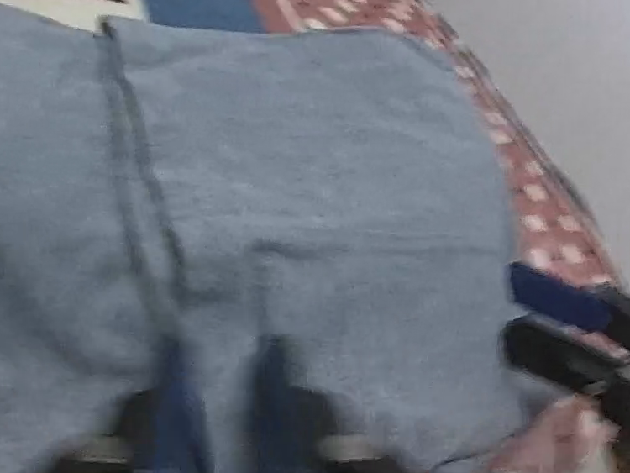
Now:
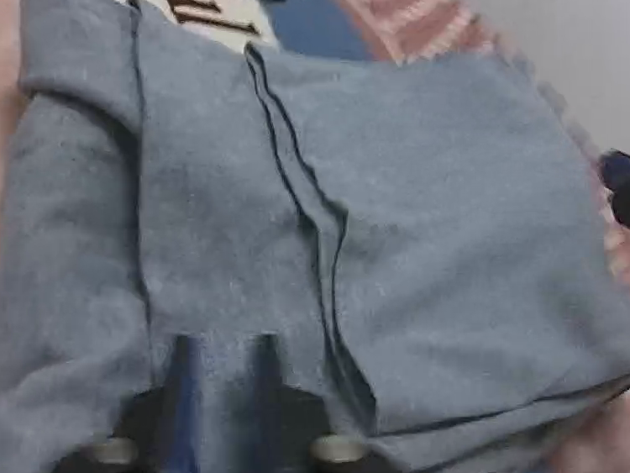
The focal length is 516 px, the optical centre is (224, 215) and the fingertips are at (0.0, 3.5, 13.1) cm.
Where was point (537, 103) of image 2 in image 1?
[451, 77]
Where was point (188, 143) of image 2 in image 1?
out of view
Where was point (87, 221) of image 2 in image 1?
out of view
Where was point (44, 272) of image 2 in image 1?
out of view
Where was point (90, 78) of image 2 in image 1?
out of view
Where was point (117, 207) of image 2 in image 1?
out of view
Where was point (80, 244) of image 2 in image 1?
out of view
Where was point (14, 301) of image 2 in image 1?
out of view
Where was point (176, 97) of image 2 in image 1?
out of view
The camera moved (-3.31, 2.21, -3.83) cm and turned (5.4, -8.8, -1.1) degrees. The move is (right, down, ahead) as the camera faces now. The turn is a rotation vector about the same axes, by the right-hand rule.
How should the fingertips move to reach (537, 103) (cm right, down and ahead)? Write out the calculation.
Same point in image 1: (451, 77)
Lens distortion: too large to triangulate
Depth ≈ 24.5 cm
Right of the camera ≈ 17.5 cm
Down from the camera ≈ -6.3 cm
Offset = (right, down, depth) − fingertips = (17.5, -6.3, 24.5) − (0.0, 3.5, 13.1) = (17.5, -9.8, 11.4) cm
Between the fingers? no
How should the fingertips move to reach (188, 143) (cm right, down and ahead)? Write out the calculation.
Same point in image 1: out of view, so can't triangulate
Depth ≈ 15.7 cm
Right of the camera = (x − centre x) × depth ÷ focal length = (188 − 224) × 15.7 ÷ 516 = -1.1 cm
Down from the camera = (y − centre y) × depth ÷ focal length = (143 − 215) × 15.7 ÷ 516 = -2.2 cm
Offset = (right, down, depth) − fingertips = (-1.1, -2.2, 15.7) − (0.0, 3.5, 13.1) = (-1.1, -5.7, 2.6) cm
Between the fingers? no
